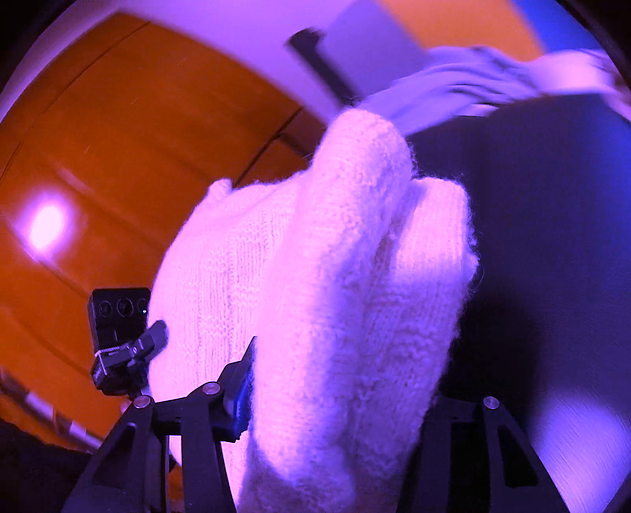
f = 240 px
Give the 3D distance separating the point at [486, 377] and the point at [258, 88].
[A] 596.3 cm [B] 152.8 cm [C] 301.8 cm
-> B
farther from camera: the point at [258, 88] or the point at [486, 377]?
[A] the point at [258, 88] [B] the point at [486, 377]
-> A
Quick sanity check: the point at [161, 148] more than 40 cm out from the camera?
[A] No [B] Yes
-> B
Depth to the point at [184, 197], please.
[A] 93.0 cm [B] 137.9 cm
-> A
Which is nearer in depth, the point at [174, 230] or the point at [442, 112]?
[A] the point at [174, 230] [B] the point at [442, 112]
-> B
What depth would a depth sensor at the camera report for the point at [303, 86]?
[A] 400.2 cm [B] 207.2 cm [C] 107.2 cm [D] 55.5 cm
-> C
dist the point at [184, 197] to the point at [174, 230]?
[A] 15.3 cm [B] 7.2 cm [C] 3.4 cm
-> A
